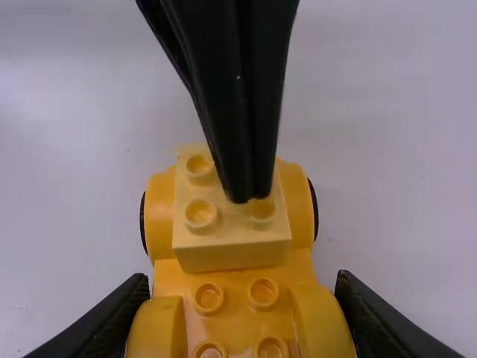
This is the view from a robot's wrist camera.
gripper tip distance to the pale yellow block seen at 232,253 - 2.0 cm.
